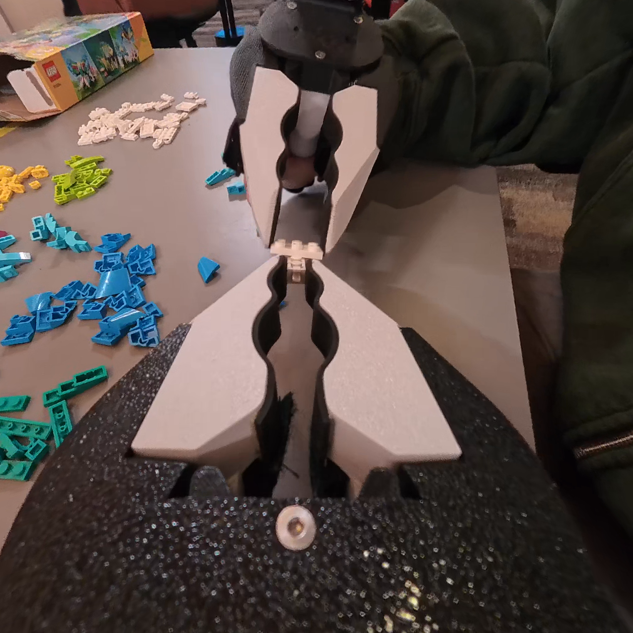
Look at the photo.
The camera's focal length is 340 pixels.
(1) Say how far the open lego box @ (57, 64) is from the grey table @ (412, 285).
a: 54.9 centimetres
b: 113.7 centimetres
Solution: a
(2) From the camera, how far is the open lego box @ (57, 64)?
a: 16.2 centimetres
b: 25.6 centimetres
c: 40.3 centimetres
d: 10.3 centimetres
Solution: c
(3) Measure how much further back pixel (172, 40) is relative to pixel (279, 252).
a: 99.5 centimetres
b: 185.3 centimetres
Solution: b
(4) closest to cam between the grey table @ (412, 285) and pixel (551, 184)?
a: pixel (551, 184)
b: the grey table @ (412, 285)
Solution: b
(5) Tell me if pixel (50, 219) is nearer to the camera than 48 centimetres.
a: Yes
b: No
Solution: a
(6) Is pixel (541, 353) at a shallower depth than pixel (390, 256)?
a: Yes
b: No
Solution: b
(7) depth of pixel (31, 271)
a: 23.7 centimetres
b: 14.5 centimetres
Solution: a
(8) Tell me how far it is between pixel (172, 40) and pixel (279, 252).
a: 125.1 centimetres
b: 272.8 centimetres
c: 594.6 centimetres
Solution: b
